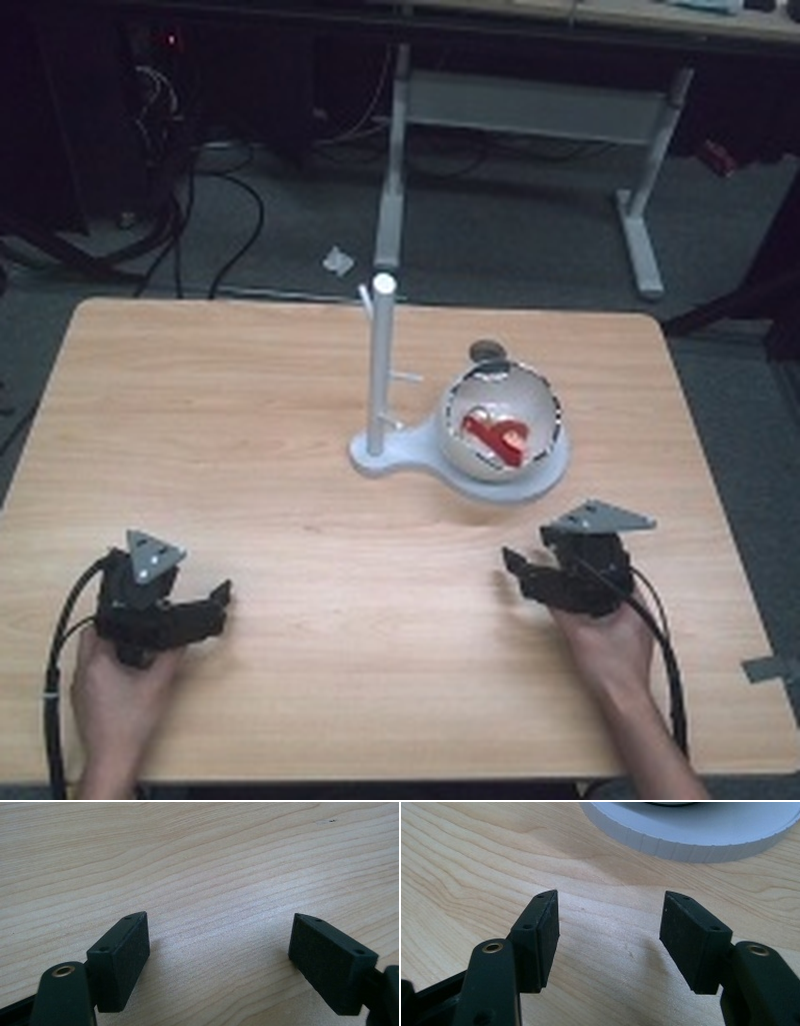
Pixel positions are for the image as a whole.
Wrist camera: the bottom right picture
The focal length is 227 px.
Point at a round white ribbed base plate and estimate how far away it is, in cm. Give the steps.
Pixel: (706, 833)
Endpoints: (590, 819), (798, 819)
Apparent span = 798 - 590 = 208 px
True span ≈ 13.1 cm
Distance = focal length * true span / apparent span = 227 * 13.1 / 208 = 14.3 cm
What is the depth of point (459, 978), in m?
0.067
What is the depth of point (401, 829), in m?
0.168
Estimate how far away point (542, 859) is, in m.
0.147
